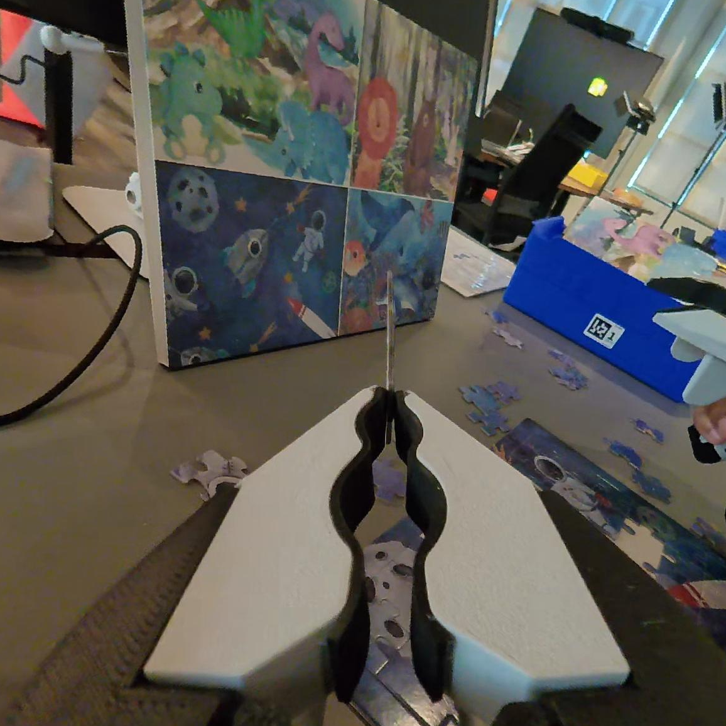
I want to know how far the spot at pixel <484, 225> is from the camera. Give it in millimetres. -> The depth of the spot at pixel <484, 225> is 2396 millimetres.
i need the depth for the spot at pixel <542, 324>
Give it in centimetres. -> The spot at pixel <542, 324> has a depth from the camera of 66.9 centimetres.
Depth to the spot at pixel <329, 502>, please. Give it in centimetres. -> The distance between the lens and the spot at pixel <329, 502> is 9.1 centimetres.
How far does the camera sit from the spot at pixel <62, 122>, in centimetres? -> Relative to the camera, the spot at pixel <62, 122> sits at a depth of 183.0 centimetres.
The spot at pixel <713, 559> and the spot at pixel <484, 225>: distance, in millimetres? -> distance from the spot at pixel <713, 559> to the spot at pixel <484, 225> is roughly 2209 millimetres
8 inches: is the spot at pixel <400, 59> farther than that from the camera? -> yes
